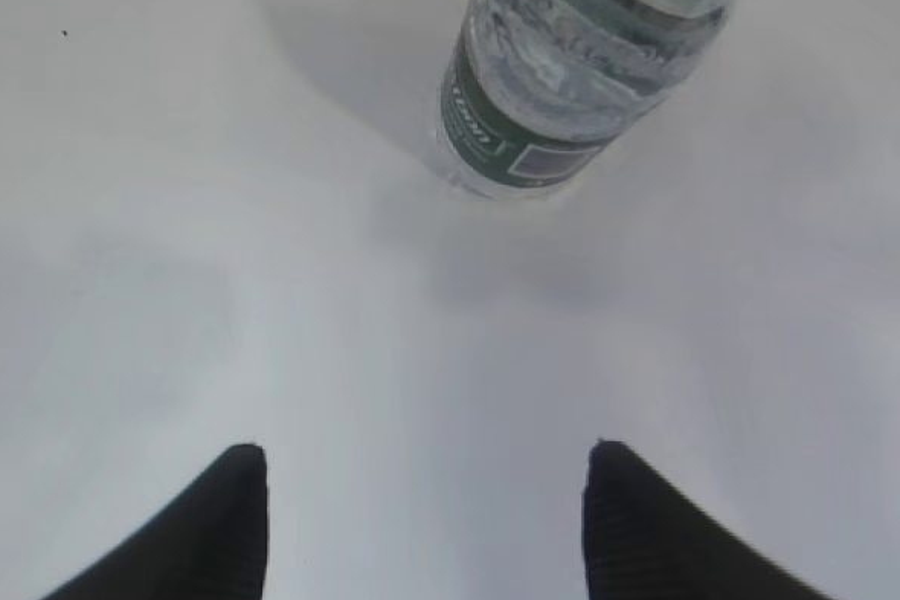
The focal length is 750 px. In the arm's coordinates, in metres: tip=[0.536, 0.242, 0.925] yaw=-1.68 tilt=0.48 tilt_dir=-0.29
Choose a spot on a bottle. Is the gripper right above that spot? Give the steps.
Bottle: at (572, 45)
Going straight down, the gripper lands at: (382, 431)
Gap right in the picture ≈ 0.034 m
Gap up in the picture ≈ 0.091 m
Picture right, in the arm's axes = (cos(yaw), sin(yaw)) = (cos(-1.68), sin(-1.68)) = (-0.109, -0.994)
Picture up, in the arm's axes = (-sin(yaw), cos(yaw)) = (0.994, -0.109)
Move = gap right · picture right + gap up · picture up = 0.034 · (-0.109, -0.994) + 0.091 · (0.994, -0.109) = (0.087, -0.044) m
New position = tip + move = (0.536, 0.242) + (0.087, -0.044) = (0.623, 0.198) m
Length of the move = √(0.087² + (-0.044)²) = 0.097 m
Lined up (within 0.02 m)? 0.097 ≥ 0.02, so no
